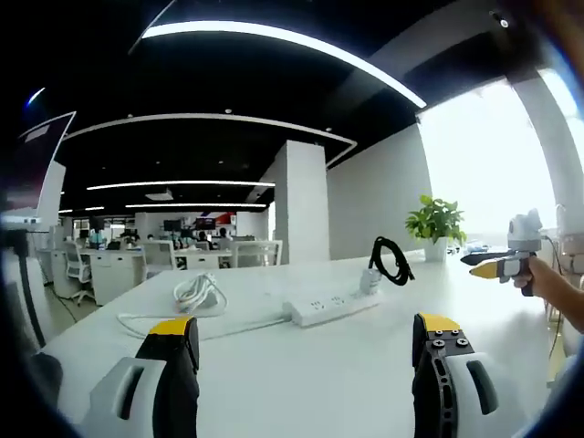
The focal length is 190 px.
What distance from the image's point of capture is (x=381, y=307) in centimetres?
35.7

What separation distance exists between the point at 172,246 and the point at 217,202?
12.017 feet

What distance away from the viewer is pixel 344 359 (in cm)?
19.1

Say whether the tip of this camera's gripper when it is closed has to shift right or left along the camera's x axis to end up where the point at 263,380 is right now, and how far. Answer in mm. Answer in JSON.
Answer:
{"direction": "left", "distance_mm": 37}

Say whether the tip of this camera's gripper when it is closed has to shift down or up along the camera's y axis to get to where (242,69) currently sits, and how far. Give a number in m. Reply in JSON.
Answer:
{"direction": "up", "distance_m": 1.846}

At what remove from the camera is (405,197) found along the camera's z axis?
2.383 m

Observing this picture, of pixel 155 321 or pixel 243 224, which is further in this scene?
pixel 243 224

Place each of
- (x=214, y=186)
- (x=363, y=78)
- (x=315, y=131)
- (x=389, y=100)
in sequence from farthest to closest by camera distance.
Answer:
(x=214, y=186), (x=315, y=131), (x=389, y=100), (x=363, y=78)

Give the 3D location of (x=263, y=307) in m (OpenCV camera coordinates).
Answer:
(-0.083, 0.169, 0.397)

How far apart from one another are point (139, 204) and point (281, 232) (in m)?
4.651

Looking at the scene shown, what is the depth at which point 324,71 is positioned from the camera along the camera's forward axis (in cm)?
163.2

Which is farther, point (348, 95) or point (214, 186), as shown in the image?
point (214, 186)

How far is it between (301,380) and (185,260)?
2373 millimetres

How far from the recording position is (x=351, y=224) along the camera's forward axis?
3.489m

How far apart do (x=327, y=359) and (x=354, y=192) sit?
3.449m

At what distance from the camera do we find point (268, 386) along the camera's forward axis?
14.5 cm

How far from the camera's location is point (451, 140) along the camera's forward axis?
167.2 centimetres

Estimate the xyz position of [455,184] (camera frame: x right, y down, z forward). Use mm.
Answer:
(1867, -550, 1715)

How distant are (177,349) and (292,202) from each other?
2881mm

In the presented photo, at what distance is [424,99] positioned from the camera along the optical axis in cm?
161.9

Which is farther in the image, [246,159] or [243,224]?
[243,224]

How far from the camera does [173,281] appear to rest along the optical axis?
1.928 ft

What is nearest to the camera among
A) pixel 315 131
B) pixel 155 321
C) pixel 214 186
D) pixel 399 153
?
pixel 155 321

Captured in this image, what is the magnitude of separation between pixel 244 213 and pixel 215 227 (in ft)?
2.936

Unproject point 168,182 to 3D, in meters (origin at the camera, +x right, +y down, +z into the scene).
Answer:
(-3.322, -1.216, 3.900)

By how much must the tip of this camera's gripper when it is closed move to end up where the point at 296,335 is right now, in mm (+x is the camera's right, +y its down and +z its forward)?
(-4, 111, 142)

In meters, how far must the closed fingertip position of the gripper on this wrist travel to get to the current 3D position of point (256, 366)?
0.132
